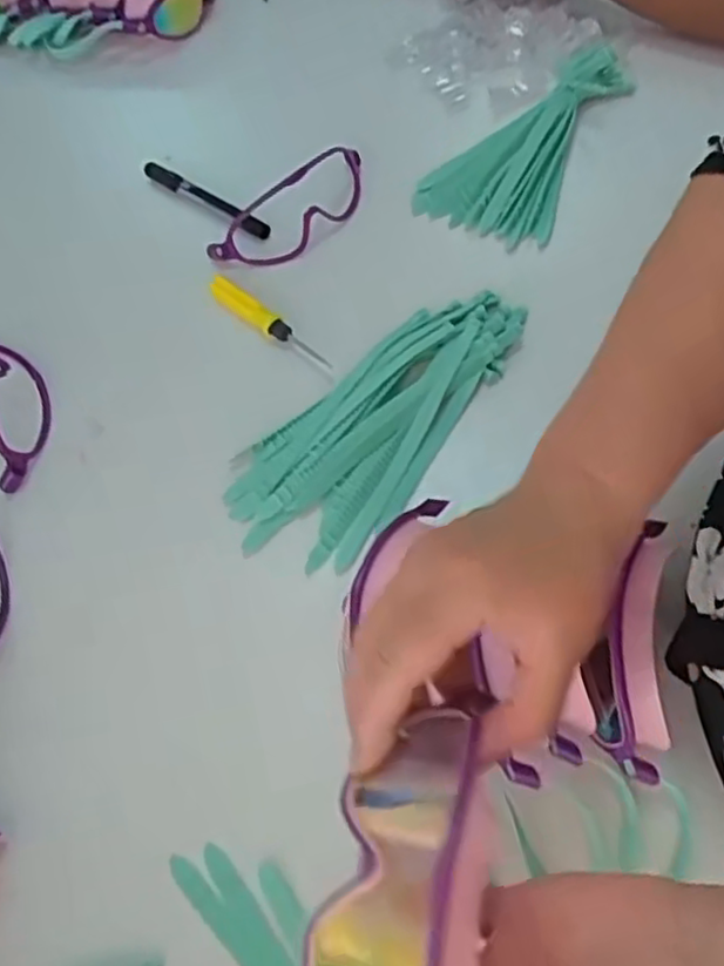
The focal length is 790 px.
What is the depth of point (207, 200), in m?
0.67
